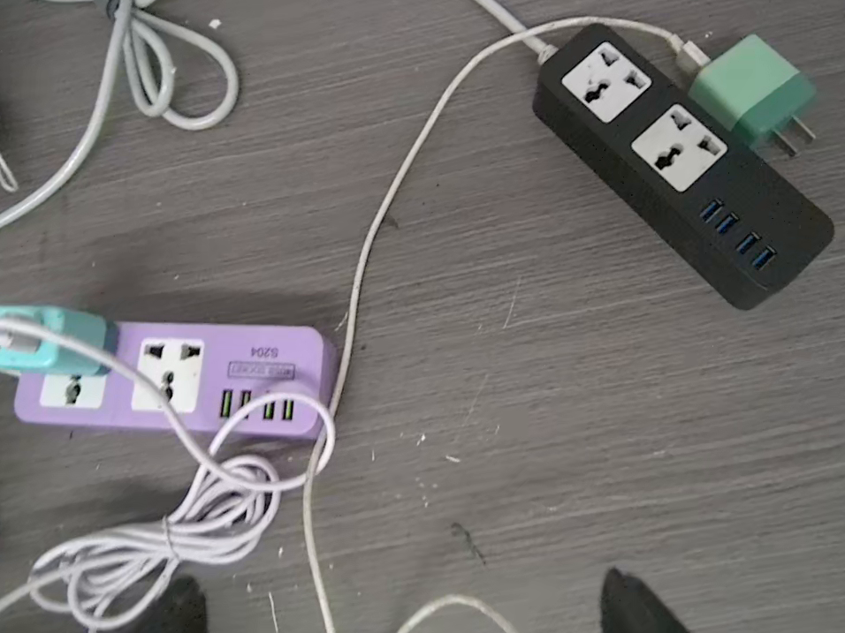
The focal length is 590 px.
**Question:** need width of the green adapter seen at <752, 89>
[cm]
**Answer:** 4.6 centimeters

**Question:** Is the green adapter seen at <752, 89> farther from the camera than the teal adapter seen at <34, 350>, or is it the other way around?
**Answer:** the green adapter

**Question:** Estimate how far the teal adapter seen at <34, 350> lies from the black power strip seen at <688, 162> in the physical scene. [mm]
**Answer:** 317 millimeters

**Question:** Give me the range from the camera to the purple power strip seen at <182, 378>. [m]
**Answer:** 0.293 meters

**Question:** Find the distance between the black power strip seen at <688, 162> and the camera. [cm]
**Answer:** 29.8 centimeters

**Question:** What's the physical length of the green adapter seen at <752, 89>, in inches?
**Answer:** 2.7 inches

